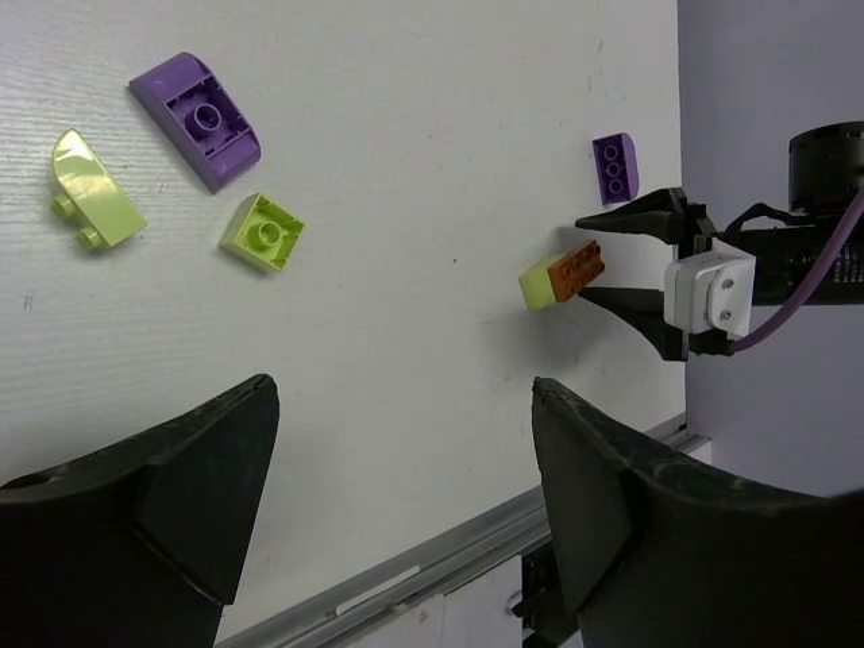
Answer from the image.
If a sensor reports each object's distance from the lens in meters, which reading would be higher, the purple brick located at 181,93 or the small orange studded plastic brick located at 571,273?
the small orange studded plastic brick
If fog creeps into the image from the bottom edge, which of the purple brick located at 181,93 or the small orange studded plastic brick located at 571,273 is swallowed first?
the small orange studded plastic brick
Suppose something hits the small orange studded plastic brick located at 571,273 on the side next to the purple brick located at 181,93. Does the small orange studded plastic brick located at 571,273 move left or right in the image?
right
Between the small orange studded plastic brick located at 571,273 and the purple brick located at 181,93, which would max() with key set to pixel x return, the small orange studded plastic brick located at 571,273 or the purple brick located at 181,93?
the small orange studded plastic brick
Counting pixel rows from the top of the image, which of the purple brick located at 181,93 or the small orange studded plastic brick located at 571,273 has the lower row index?
the purple brick
Would it be a mistake to say the small orange studded plastic brick located at 571,273 is farther from the camera than the purple brick located at 181,93?
no
